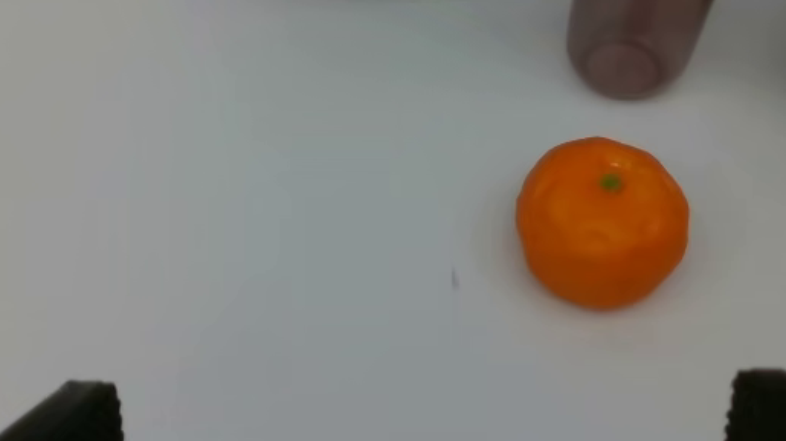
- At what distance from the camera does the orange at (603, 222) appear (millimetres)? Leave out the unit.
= 392
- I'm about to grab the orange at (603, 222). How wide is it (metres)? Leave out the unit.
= 0.07
